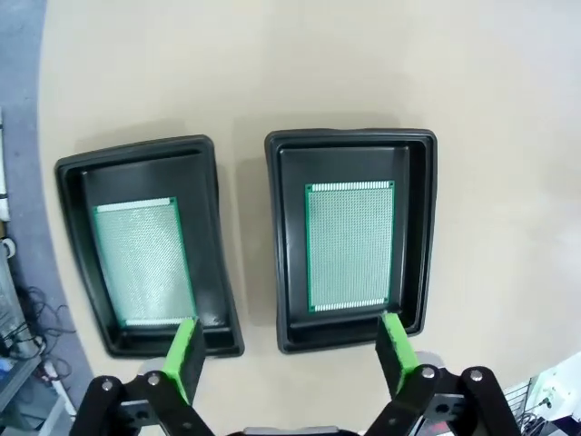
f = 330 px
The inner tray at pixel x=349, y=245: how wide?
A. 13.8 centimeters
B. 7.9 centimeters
B
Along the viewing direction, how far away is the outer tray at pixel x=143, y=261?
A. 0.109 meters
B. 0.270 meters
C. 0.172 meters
B
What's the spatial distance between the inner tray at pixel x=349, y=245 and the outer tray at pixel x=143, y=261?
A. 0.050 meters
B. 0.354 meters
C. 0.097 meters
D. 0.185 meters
D
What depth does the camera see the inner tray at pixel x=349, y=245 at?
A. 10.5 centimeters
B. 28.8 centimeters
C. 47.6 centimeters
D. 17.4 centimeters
B
